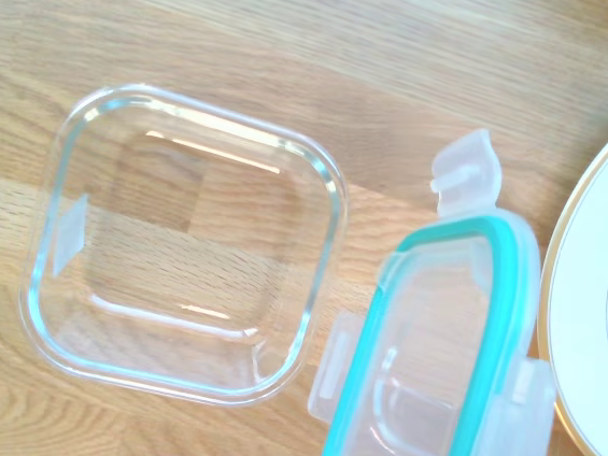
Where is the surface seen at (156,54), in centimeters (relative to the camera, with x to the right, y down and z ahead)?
(-7.2, -8.5, 32.1)

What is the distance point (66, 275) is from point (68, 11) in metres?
0.128

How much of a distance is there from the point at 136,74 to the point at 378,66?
12.1 centimetres

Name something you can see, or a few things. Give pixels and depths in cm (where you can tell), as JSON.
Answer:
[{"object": "lid", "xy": [439, 373]}, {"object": "container", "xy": [185, 244], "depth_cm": 33.8}]

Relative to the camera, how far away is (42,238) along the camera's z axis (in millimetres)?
329

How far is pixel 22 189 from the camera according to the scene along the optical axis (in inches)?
12.74

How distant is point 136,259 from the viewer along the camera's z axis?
0.336 meters

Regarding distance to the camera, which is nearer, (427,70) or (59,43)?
(59,43)

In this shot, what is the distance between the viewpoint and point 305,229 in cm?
34.4

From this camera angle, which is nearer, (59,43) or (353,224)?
(59,43)

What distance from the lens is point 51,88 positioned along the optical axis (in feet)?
1.042

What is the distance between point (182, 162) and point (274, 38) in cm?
7.8

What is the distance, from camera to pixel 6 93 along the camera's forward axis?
31.6 centimetres

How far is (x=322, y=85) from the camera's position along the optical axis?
0.333m

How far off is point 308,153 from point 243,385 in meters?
0.131

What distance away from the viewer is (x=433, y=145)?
0.346m

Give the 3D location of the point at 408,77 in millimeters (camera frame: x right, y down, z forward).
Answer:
(55, -79, 339)

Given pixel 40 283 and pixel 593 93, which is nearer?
pixel 40 283
